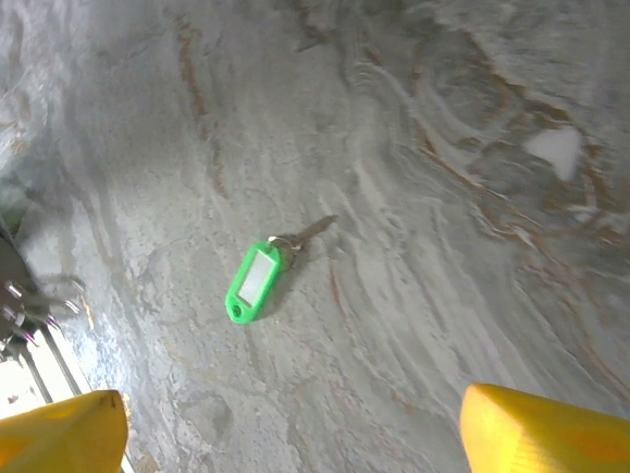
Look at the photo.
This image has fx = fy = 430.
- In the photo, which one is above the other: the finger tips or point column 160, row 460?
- The finger tips
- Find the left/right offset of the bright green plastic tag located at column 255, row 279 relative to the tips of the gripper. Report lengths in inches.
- Left by 0.7 inches
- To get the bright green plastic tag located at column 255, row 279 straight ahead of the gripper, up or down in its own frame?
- Down
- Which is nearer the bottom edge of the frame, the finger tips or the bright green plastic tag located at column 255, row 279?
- The finger tips
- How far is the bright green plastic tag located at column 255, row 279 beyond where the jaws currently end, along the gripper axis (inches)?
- 5.2 inches
